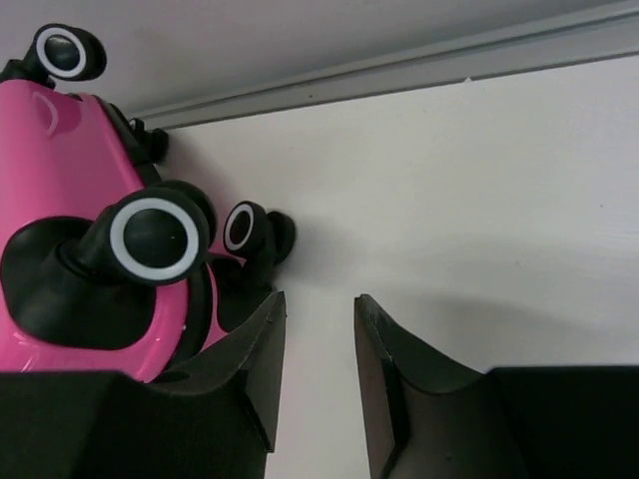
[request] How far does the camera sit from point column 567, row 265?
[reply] 9.5 in
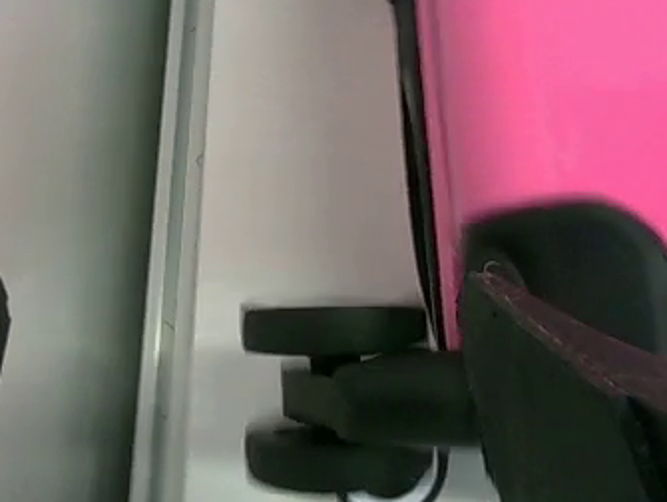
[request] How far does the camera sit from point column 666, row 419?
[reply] 3.2 in
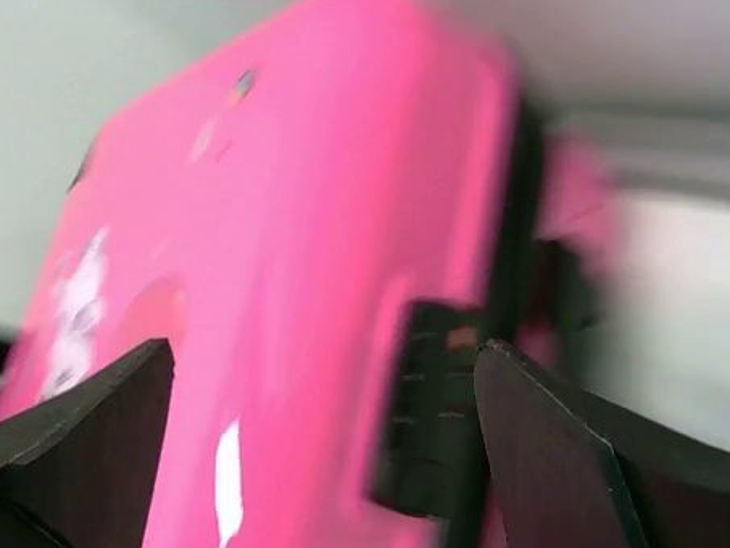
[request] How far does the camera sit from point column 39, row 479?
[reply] 3.1 in
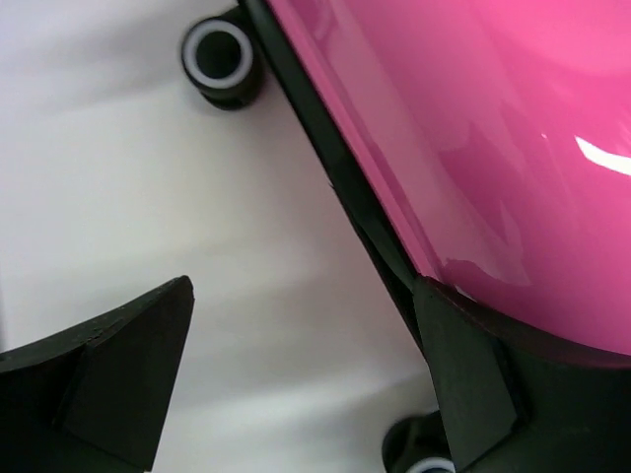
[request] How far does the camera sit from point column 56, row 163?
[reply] 12.4 in
